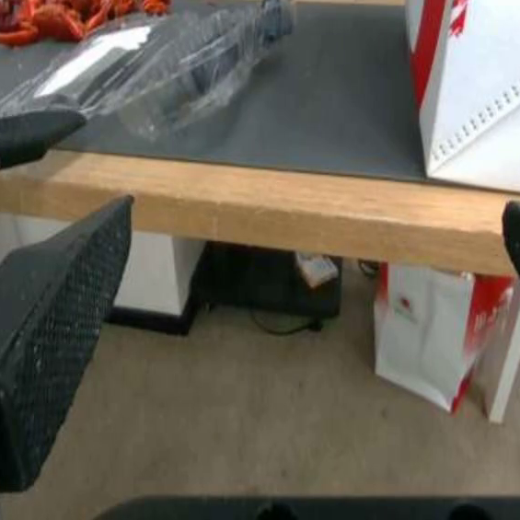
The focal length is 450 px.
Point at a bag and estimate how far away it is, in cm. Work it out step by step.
Pixel: (434, 317)
Opposite edges: (375, 327), (484, 345)
Span in the image = sqrt((484 - 375)^2 + (345 - 327)^2) = 110 px
Real span ≈ 25.6 cm
Distance from the camera = focal length * real span / span in the image = 450 * 25.6 / 110 = 104.7 cm
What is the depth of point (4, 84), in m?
0.398
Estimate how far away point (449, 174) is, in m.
0.275
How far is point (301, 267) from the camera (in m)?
1.335
